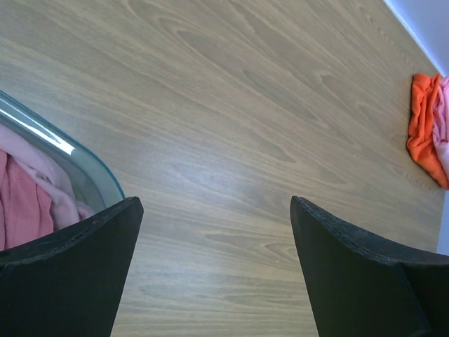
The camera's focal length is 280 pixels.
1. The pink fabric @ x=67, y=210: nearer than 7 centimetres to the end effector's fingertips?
no
